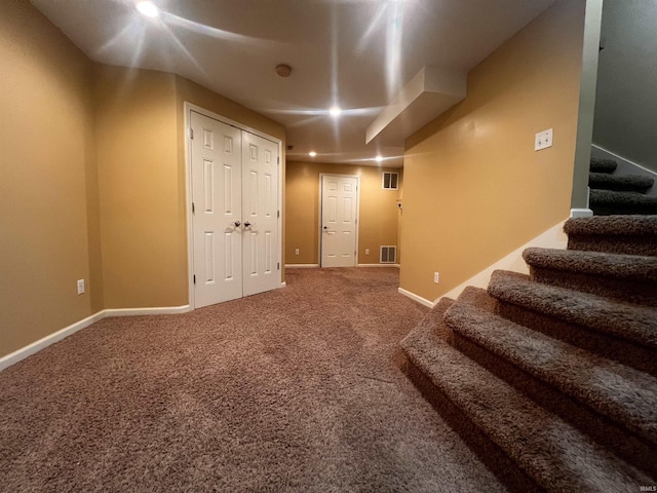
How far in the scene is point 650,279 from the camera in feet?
3.19

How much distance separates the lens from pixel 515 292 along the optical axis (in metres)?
1.24

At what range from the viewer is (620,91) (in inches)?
80.7

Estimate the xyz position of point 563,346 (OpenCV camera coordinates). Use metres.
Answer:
(0.98, 0.42, 1.00)

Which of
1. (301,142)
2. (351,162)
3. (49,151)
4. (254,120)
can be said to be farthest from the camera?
(351,162)

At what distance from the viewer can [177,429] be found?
1.01 m

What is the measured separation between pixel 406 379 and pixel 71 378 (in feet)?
6.14

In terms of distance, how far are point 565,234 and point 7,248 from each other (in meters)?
3.33

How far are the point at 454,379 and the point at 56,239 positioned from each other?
2.71 m

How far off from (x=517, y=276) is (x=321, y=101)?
2469 mm

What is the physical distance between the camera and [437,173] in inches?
97.3

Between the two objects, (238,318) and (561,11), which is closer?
(561,11)

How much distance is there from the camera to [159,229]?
7.41ft

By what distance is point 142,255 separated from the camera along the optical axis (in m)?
2.25

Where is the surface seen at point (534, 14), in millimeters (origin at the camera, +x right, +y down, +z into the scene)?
(1308, -1471, 1531)

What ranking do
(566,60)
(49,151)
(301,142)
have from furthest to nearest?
(301,142), (49,151), (566,60)

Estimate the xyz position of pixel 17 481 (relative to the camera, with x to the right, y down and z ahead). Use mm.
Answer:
(-1026, 775, 796)

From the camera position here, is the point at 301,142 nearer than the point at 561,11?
No

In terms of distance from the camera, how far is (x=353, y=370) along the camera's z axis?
57.1 inches

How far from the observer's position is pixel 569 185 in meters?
1.42

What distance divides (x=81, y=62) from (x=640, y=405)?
3708 mm

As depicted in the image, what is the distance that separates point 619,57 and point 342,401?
3.41 m

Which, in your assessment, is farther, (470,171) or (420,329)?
(470,171)
